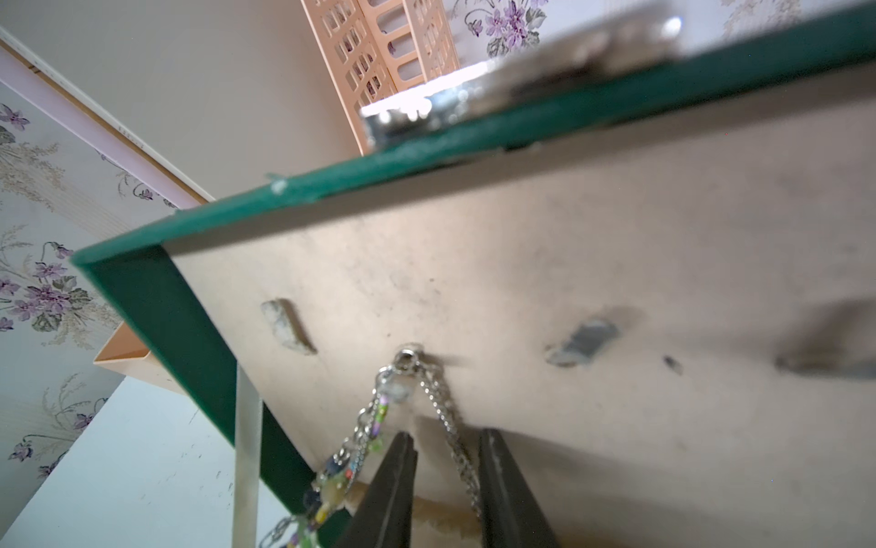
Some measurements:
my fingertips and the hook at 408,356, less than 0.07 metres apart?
Yes
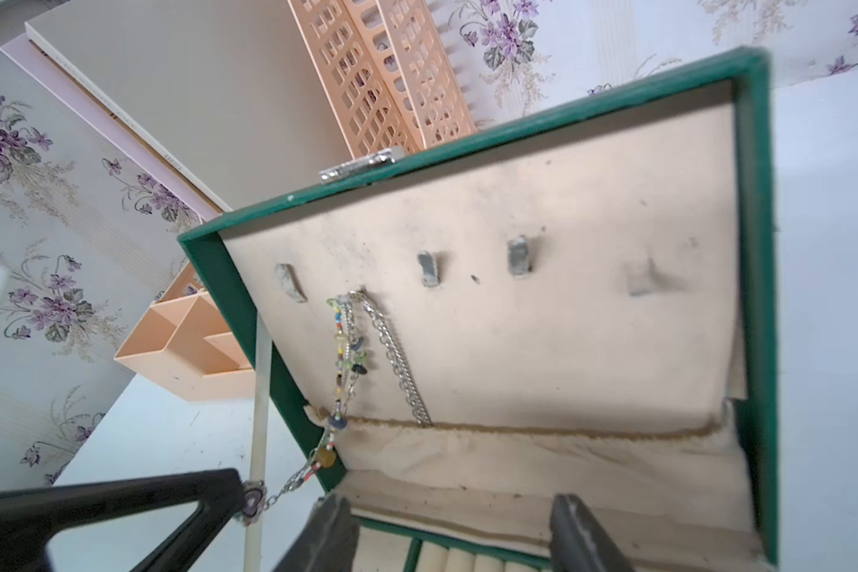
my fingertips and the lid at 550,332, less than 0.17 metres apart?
Yes
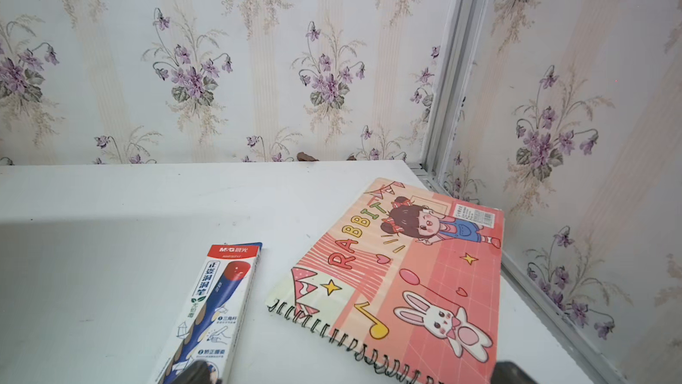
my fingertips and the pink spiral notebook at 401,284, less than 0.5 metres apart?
Yes
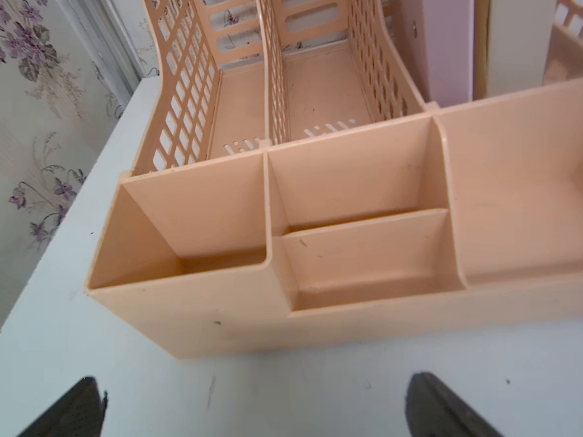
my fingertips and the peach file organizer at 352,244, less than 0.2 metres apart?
Yes
